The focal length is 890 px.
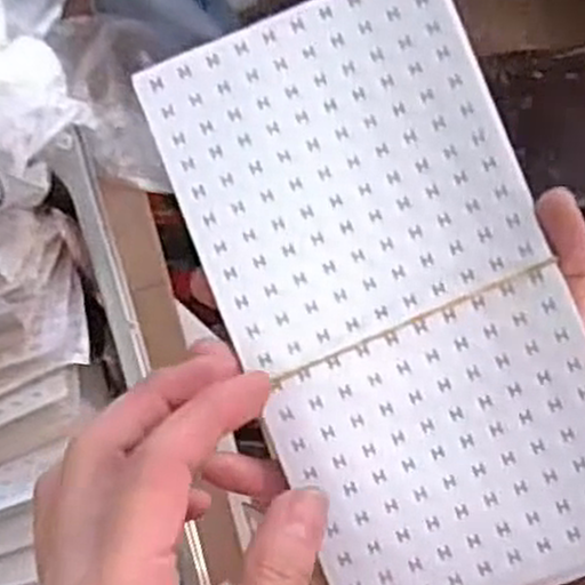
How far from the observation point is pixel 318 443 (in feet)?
1.099

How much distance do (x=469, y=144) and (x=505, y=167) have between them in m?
0.017

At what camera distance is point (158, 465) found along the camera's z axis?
0.886 feet

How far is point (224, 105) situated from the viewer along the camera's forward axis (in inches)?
14.31

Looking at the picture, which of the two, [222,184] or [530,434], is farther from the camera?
[222,184]

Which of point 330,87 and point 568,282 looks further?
point 330,87

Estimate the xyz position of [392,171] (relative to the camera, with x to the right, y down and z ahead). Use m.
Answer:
(0.039, -0.046, 0.348)

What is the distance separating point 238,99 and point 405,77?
2.59 inches

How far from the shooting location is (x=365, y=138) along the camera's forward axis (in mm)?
352

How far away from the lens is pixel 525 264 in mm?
327

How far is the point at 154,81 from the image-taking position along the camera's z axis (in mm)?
370

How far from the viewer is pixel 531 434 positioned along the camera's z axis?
0.320 m

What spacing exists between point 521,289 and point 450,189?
0.048 metres

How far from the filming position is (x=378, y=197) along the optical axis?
348mm

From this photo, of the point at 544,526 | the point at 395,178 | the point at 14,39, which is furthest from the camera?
the point at 14,39

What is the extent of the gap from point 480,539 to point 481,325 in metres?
0.081

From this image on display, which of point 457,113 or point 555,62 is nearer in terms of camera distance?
point 457,113

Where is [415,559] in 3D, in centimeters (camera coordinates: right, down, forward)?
(4.6, 10.1, 32.4)

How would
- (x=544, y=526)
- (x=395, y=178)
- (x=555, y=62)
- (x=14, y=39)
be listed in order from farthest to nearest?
(x=555, y=62)
(x=14, y=39)
(x=395, y=178)
(x=544, y=526)

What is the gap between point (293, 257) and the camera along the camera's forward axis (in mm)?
348

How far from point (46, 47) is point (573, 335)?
1.449 ft

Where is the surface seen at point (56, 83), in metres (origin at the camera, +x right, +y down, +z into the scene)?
(-0.146, -0.130, 0.605)

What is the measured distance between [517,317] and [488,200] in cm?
4.6
